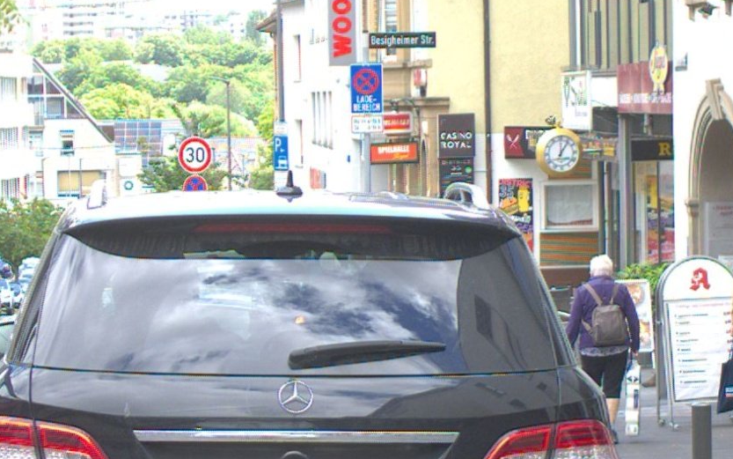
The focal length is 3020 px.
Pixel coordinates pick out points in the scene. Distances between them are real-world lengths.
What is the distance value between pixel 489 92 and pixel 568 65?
1.54 metres

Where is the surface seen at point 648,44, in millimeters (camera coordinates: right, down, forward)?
(4571, -2976, 49338)

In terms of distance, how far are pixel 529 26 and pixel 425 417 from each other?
160 ft

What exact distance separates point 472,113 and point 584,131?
2.34 m

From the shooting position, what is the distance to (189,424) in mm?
7747

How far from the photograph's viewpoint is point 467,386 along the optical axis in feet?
25.8

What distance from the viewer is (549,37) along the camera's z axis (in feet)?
185

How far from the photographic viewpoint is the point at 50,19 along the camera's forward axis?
23.5 m

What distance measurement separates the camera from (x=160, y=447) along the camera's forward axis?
25.2 ft

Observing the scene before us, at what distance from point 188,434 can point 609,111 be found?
136 feet

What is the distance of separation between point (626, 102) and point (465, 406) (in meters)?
44.3

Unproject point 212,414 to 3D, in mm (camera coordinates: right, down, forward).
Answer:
(-393, 471, 7709)

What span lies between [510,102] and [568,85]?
113 cm

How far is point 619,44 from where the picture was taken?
51445mm

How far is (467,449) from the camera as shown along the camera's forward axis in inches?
304

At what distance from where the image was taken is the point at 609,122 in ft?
161

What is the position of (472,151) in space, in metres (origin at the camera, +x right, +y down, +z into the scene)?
(1.97, -1.43, 55.98)

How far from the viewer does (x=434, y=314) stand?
7936mm
